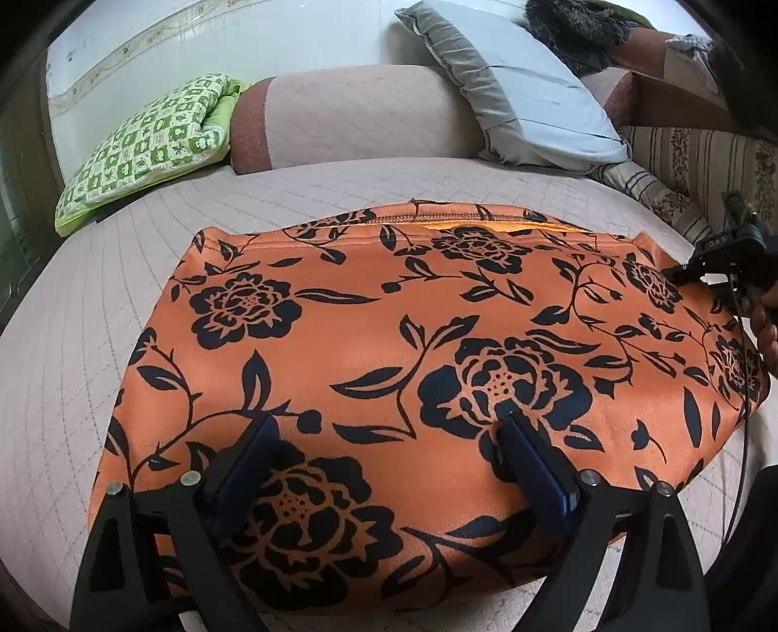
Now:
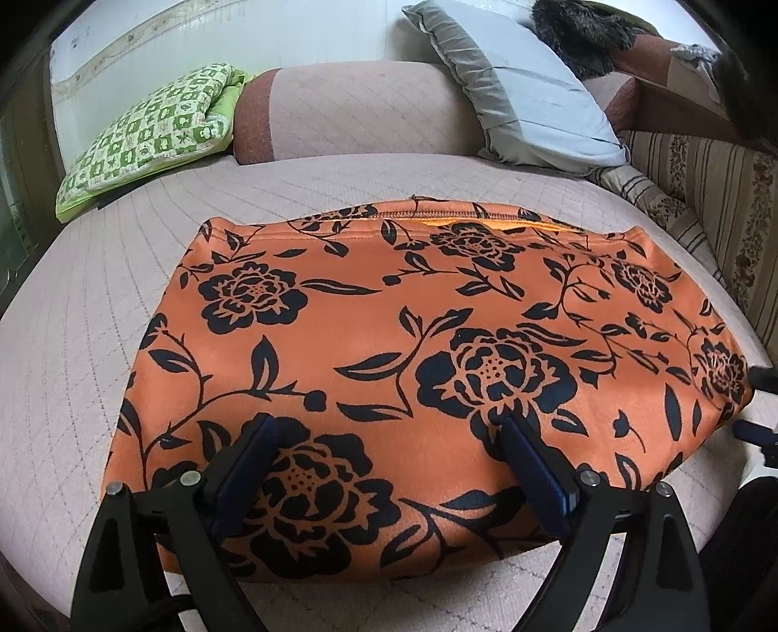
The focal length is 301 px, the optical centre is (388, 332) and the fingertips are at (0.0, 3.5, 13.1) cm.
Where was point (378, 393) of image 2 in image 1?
[377, 412]
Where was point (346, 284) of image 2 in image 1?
[343, 293]
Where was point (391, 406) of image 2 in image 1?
[392, 426]
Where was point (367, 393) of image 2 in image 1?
[366, 412]
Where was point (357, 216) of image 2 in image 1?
[355, 222]
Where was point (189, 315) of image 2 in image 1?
[179, 330]
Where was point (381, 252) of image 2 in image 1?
[381, 258]
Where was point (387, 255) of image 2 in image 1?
[386, 261]
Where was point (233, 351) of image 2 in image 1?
[223, 367]
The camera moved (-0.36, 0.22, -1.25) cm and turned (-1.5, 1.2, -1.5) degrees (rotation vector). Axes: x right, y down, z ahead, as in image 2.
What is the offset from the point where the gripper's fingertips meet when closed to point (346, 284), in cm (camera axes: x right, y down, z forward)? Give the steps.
Match in image 1: (343, 293)
Lens distortion: small
With the camera's turn undone = (343, 293) rotated by (1.5, -1.2, 1.5) degrees = (337, 284)
Parallax in x = 337 − 346 = -9 px, too small to triangulate
Depth ≈ 19.8 cm
Right of the camera = (x − centre x) × depth / focal length = (346 − 388) × 19.8 / 301 = -2.8 cm
Down from the camera = (y − centre y) × depth / focal length = (284 − 332) × 19.8 / 301 = -3.2 cm
Offset = (right, down, depth) − fingertips = (-2.8, -3.2, 19.8) − (0.0, 3.5, 13.1) = (-2.8, -6.7, 6.7) cm
Would the fingertips close on that exact spot? no
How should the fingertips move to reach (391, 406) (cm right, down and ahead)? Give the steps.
Match in image 1: (392, 426)
Lens distortion: too large to triangulate
Depth ≈ 13.7 cm
Right of the camera = (x − centre x) × depth / focal length = (391 − 388) × 13.7 / 301 = 0.1 cm
Down from the camera = (y − centre y) × depth / focal length = (406 − 332) × 13.7 / 301 = 3.4 cm
Offset = (right, down, depth) − fingertips = (0.1, 3.4, 13.7) − (0.0, 3.5, 13.1) = (0.1, -0.1, 0.6) cm
Would the fingertips close on that exact spot? maybe
